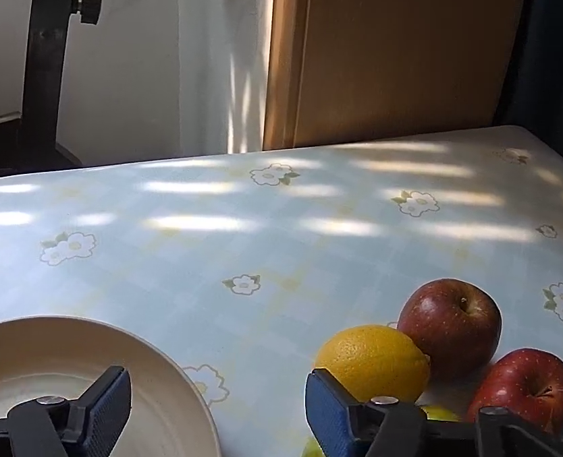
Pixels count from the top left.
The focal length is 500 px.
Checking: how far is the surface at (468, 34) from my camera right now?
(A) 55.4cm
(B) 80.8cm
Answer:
A
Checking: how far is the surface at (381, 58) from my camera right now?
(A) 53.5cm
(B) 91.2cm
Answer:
A
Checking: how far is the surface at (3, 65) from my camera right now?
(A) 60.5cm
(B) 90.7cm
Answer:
B
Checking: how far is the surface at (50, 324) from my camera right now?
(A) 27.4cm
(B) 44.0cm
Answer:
A
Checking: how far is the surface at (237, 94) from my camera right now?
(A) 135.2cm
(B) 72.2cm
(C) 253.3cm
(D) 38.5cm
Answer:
B
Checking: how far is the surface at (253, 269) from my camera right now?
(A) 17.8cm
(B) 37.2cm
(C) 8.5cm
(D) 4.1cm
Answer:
B
